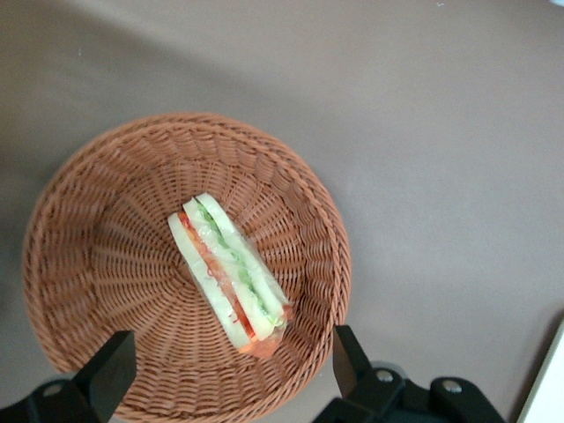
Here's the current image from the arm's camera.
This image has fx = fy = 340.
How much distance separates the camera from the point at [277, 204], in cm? 34.5 centimetres.
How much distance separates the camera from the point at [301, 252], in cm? 35.4 centimetres.
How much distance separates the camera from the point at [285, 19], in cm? 34.5 centimetres.
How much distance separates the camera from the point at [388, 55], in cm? 35.2 centimetres.
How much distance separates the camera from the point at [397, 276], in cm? 37.2 centimetres.
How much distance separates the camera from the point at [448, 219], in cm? 37.0 centimetres.
